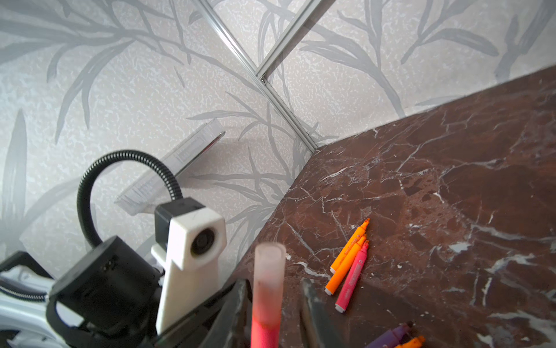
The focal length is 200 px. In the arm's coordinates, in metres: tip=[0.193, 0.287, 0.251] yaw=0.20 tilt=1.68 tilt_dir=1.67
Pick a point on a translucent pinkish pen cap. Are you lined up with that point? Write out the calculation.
Translucent pinkish pen cap: at (269, 251)
Spot straight below the gripper: (272, 290)
Offset right in the picture: about 0.012 m
Offset up in the picture: about 0.003 m
Picture right, in the arm's axes = (cos(yaw), sin(yaw)) = (cos(0.20), sin(0.20)) = (0.980, 0.199)
Picture up, in the arm's axes = (-sin(yaw), cos(yaw)) = (-0.199, 0.980)
Move = offset right * picture right + offset up * picture up = 0.012 * (0.980, 0.199) + 0.003 * (-0.199, 0.980) = (0.011, 0.005) m
Goal = tip + move = (0.193, 0.287) + (0.011, 0.005) = (0.204, 0.292) m
Distance to move = sqrt(0.011^2 + 0.005^2) = 0.012 m
Lined up (within 0.02 m)? 0.012 < 0.02, so yes
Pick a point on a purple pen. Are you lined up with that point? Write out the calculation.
Purple pen: at (389, 336)
Spot straight below the gripper: (272, 290)
Offset right in the picture: about -0.011 m (as if seen from straight overhead; perspective puts the point's pixel right of the landing spot)
Offset up in the picture: about 0.094 m (as if seen from straight overhead; perspective puts the point's pixel below the landing spot)
Picture right, in the arm's axes = (cos(yaw), sin(yaw)) = (cos(0.20), sin(0.20)) = (0.980, 0.199)
Picture up, in the arm's axes = (-sin(yaw), cos(yaw)) = (-0.199, 0.980)
Move = offset right * picture right + offset up * picture up = -0.011 * (0.980, 0.199) + 0.094 * (-0.199, 0.980) = (-0.029, 0.090) m
Goal = tip + move = (0.193, 0.287) + (-0.029, 0.090) = (0.164, 0.377) m
Distance to move = sqrt((-0.029)^2 + 0.090^2) = 0.095 m
Lined up (within 0.02 m)? 0.095 >= 0.02, so no
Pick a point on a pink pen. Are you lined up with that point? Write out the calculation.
Pink pen: at (346, 293)
Spot straight below the gripper: (272, 290)
Offset right in the picture: about -0.037 m (as if seen from straight overhead; perspective puts the point's pixel right of the landing spot)
Offset up in the picture: about 0.168 m
Picture right, in the arm's axes = (cos(yaw), sin(yaw)) = (cos(0.20), sin(0.20)) = (0.980, 0.199)
Picture up, in the arm's axes = (-sin(yaw), cos(yaw)) = (-0.199, 0.980)
Move = offset right * picture right + offset up * picture up = -0.037 * (0.980, 0.199) + 0.168 * (-0.199, 0.980) = (-0.070, 0.157) m
Goal = tip + move = (0.193, 0.287) + (-0.070, 0.157) = (0.123, 0.444) m
Distance to move = sqrt((-0.070)^2 + 0.157^2) = 0.172 m
Lined up (within 0.02 m)? 0.172 >= 0.02, so no
